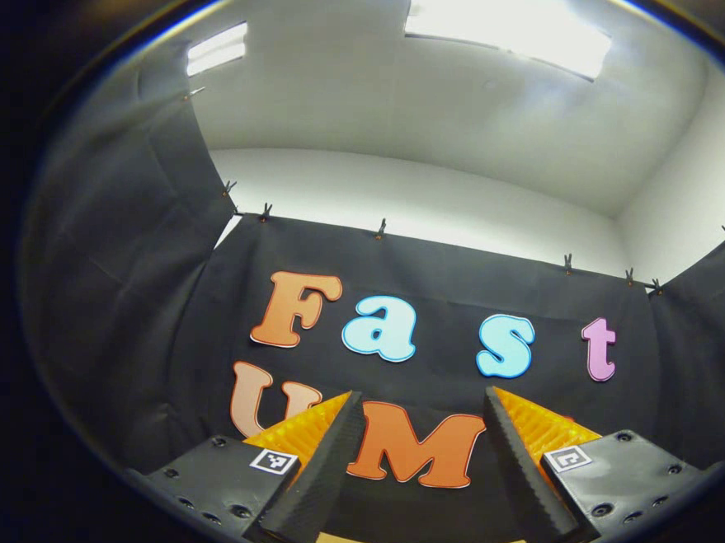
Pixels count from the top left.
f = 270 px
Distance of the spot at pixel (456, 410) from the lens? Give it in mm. The spot at pixel (456, 410) is at a depth of 437 mm.
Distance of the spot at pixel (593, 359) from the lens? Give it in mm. The spot at pixel (593, 359) is at a depth of 410 mm.
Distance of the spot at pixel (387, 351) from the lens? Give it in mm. The spot at pixel (387, 351) is at a depth of 514 mm.
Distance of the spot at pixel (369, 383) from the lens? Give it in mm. The spot at pixel (369, 383) is at a depth of 492 mm.
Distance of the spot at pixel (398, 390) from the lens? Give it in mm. The spot at pixel (398, 390) is at a depth of 475 mm.
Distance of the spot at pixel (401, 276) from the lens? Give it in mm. The spot at pixel (401, 276) is at a depth of 595 mm.
